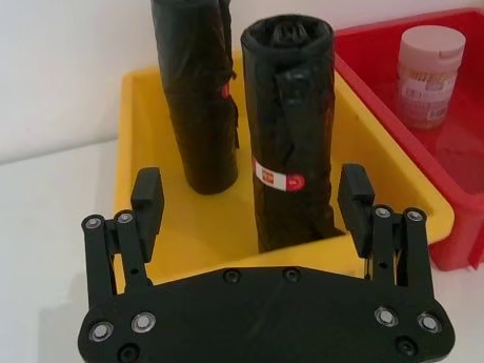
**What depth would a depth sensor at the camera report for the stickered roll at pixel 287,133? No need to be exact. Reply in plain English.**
19 cm, roughly.

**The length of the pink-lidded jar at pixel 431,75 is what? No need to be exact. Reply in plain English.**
Around 9 cm long.

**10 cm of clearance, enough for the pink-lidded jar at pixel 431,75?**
yes

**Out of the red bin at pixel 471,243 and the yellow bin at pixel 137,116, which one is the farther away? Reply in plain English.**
It's the yellow bin.

